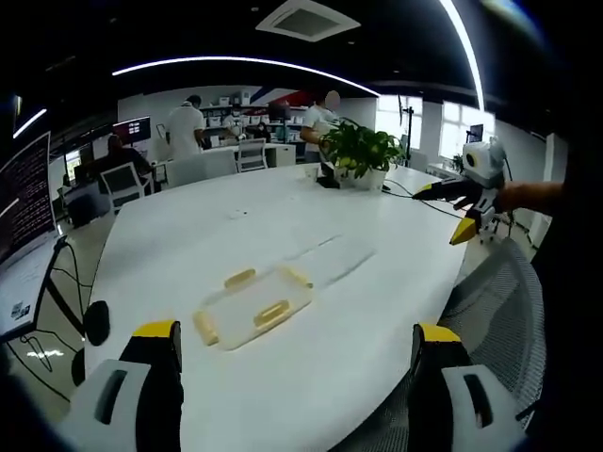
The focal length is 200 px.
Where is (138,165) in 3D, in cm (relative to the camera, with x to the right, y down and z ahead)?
(-176.5, -74.5, 158.2)

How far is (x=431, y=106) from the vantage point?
3923 millimetres

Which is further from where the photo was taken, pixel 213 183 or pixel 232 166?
pixel 232 166

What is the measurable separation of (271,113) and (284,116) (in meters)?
0.288

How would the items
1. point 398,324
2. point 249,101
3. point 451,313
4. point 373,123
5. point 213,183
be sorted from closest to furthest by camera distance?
1. point 398,324
2. point 451,313
3. point 213,183
4. point 249,101
5. point 373,123

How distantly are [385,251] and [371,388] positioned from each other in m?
0.329

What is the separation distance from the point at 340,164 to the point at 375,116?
6302 mm

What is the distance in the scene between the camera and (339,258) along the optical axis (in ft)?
1.402

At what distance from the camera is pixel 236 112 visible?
4.858 metres

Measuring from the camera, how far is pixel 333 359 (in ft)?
0.740

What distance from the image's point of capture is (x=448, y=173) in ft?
7.634

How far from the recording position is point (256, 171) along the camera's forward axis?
3.915 ft

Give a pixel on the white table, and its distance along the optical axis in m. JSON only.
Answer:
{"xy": [188, 245], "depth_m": 0.452}

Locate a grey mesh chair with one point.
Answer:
[495, 301]

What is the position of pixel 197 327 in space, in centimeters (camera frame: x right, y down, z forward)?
(-15.6, 14.6, 25.4)

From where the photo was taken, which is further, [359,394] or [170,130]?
[170,130]

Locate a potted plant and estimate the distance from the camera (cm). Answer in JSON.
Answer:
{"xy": [360, 149], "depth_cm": 78.5}

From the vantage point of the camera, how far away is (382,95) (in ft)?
16.486

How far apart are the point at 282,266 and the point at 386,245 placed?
27.3 centimetres

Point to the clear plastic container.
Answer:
[252, 309]

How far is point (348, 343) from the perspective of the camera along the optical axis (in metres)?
0.247
